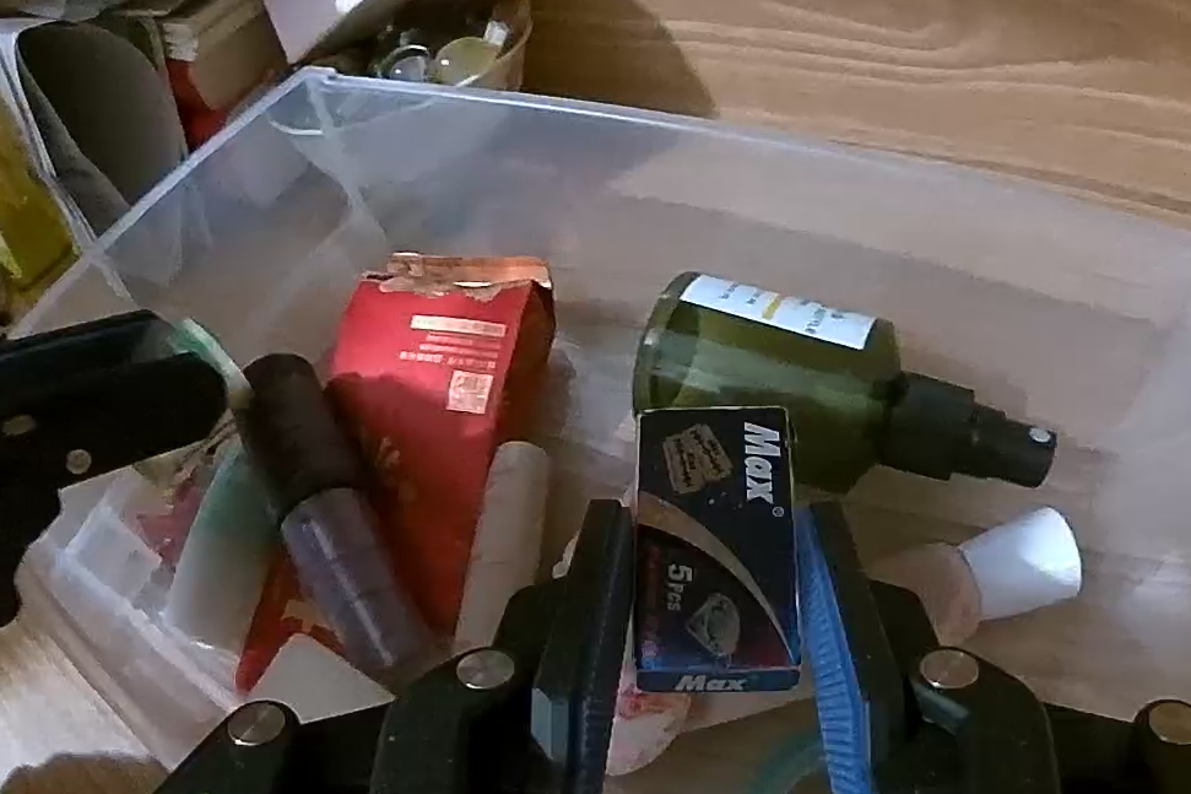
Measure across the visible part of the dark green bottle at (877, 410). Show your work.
Actual span ~ 9.6 cm
Edges: (638, 350), (1052, 455)
Apparent span = sqrt((1052 - 638)**2 + (455 - 350)**2) = 427 px
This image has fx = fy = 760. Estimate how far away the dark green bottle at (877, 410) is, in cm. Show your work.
Depth = focal length * actual span / apparent span = 760 * 9.6 / 427 = 17.1 cm
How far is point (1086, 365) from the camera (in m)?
0.166
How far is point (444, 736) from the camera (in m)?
0.066
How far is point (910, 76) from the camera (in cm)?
26.0
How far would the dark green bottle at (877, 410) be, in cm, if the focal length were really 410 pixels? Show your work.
Depth = focal length * actual span / apparent span = 410 * 9.6 / 427 = 9.2 cm
